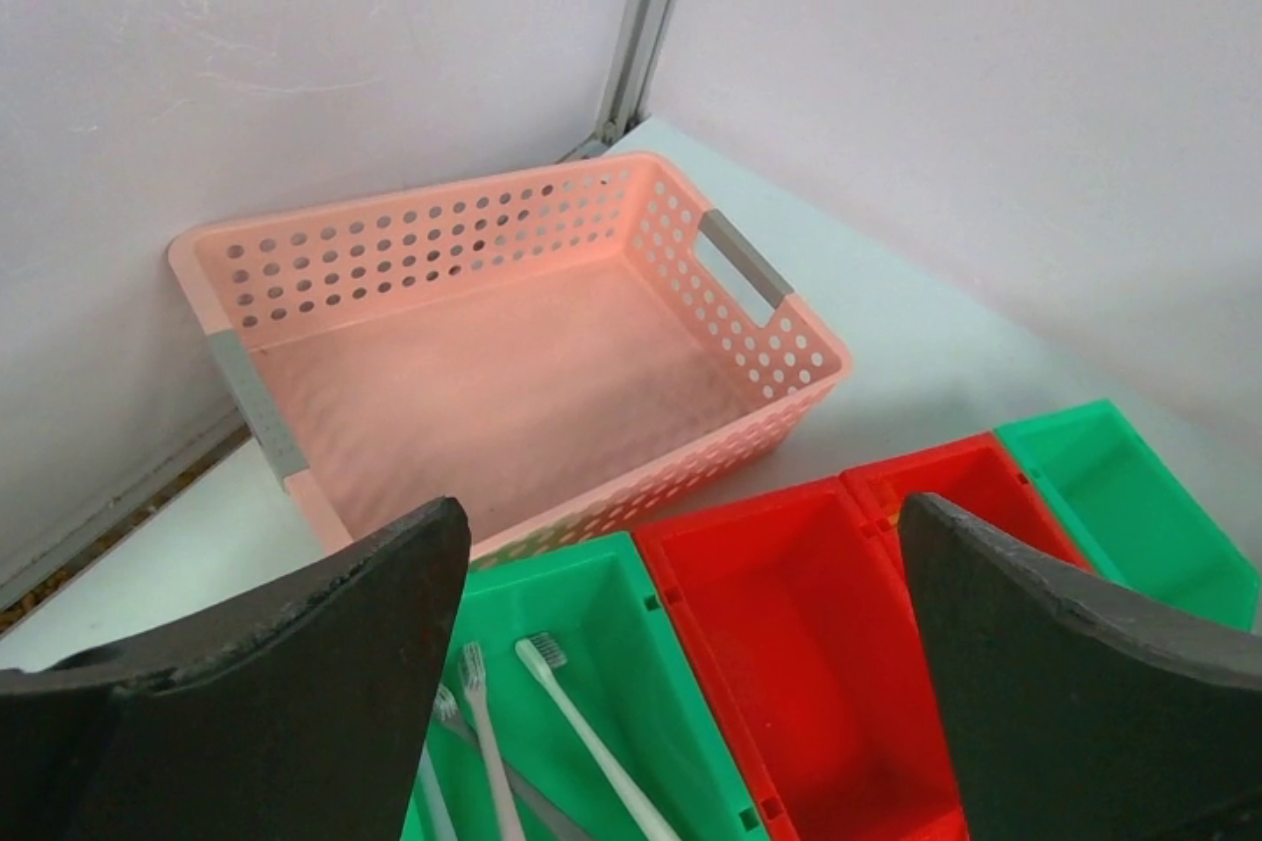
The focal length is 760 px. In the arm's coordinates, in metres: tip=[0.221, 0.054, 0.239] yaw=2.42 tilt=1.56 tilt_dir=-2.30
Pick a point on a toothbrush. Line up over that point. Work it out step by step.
Toothbrush: pixel (542, 652)
Where the gripper would land: (534, 784)
Error right in the image ≈ -0.003 m
Error up in the image ≈ 0.060 m
Image right, in the arm's axes = (cos(yaw), sin(yaw)) = (cos(2.42), sin(2.42)) = (-0.751, 0.661)
Image up, in the arm's axes = (-sin(yaw), cos(yaw)) = (-0.661, -0.751)
Move = error right × image right + error up × image up = -0.003 × (-0.751, 0.661) + 0.060 × (-0.661, -0.751) = (-0.037, -0.047) m
Target = tip + move = (0.221, 0.054) + (-0.037, -0.047) = (0.184, 0.007) m
Length of the move = √((-0.037)² + (-0.047)²) = 0.060 m
Lined up before moving (within 0.02 m)? 0.060 ≥ 0.02, so no
